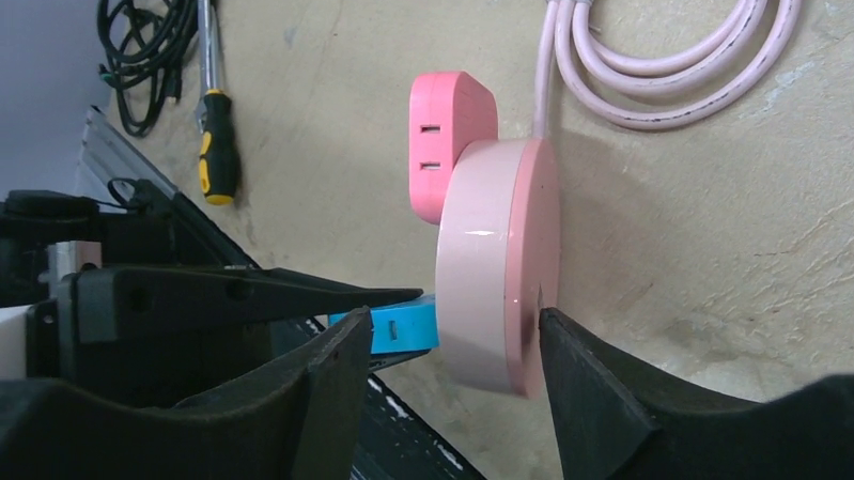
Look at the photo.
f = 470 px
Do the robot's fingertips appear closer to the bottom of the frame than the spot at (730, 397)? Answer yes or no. no
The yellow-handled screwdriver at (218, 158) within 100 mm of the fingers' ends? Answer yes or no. no
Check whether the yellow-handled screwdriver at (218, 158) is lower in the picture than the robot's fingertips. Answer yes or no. no
